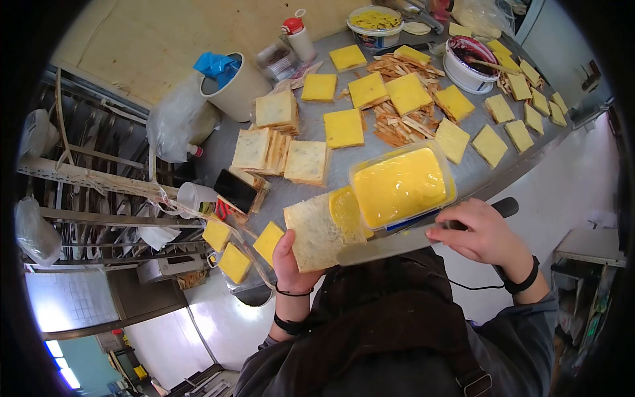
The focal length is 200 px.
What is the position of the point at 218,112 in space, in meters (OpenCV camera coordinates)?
(-0.415, -0.366, 0.677)

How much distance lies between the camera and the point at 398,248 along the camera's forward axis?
0.263 meters

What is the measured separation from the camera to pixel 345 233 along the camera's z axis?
0.285 metres

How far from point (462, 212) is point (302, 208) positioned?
22.4 cm

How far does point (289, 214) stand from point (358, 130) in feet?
1.188

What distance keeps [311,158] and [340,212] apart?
281 millimetres

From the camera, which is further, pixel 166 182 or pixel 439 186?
pixel 166 182

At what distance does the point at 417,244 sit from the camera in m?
0.256

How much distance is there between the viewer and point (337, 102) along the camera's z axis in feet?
1.947

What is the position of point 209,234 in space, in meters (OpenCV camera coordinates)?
(-0.397, 0.104, 0.632)

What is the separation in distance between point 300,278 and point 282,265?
39mm

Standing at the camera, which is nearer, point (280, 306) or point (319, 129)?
point (280, 306)

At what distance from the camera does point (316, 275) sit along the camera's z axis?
12.59 inches

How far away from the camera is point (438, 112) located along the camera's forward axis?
516 mm

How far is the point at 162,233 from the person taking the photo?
23.10 inches

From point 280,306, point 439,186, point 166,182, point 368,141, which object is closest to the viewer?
point 280,306

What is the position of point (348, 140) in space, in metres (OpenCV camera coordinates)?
(0.071, -0.177, 0.543)

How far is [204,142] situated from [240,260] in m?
0.498

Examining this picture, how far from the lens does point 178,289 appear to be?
1.518 meters

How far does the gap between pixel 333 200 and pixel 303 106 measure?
1.565 ft

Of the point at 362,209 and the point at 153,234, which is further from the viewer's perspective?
the point at 153,234

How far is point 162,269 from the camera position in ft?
3.343

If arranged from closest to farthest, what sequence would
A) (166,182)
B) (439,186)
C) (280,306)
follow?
(280,306) < (439,186) < (166,182)
